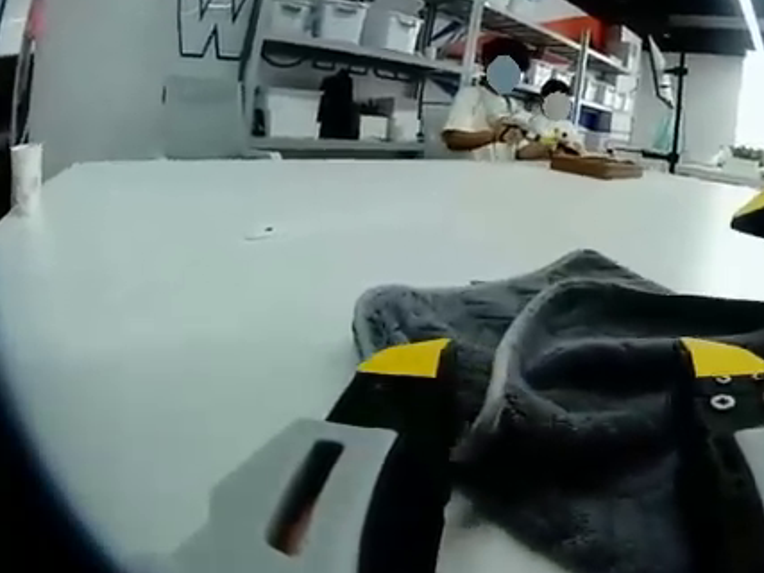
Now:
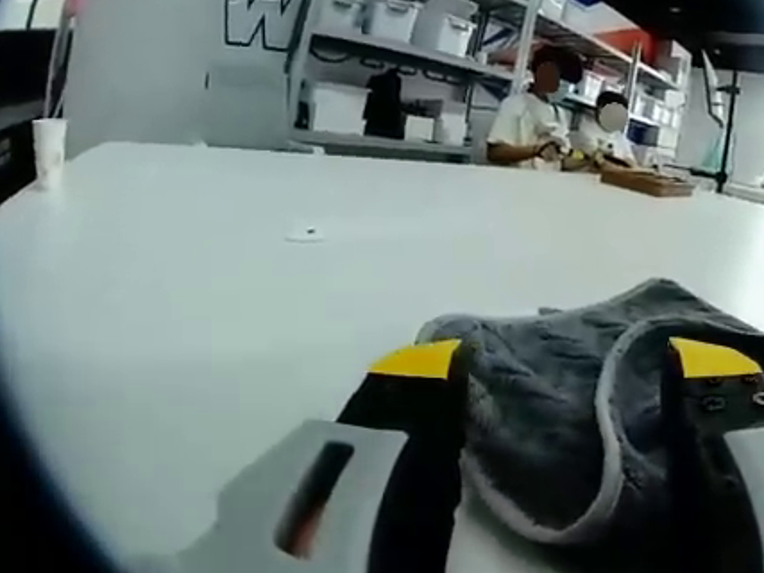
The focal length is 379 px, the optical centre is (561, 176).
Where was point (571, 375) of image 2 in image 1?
[489, 333]
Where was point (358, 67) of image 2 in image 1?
[310, 70]
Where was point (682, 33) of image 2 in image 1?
[631, 18]
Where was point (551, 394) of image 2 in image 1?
[468, 347]
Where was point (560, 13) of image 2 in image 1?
[507, 4]
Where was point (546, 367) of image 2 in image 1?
[467, 327]
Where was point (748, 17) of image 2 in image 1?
out of view
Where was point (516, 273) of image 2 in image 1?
[455, 254]
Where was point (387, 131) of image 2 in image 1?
[341, 132]
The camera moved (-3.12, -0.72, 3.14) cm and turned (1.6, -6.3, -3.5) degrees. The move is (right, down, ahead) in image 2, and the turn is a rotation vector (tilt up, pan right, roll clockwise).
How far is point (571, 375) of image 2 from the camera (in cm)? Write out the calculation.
Same point in image 1: (489, 333)
Lens distortion: too large to triangulate
Depth by eye: about 18.2 cm
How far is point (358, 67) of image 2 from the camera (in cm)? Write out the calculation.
Same point in image 1: (310, 70)
Lens distortion: too large to triangulate
Depth by eye: about 230.5 cm
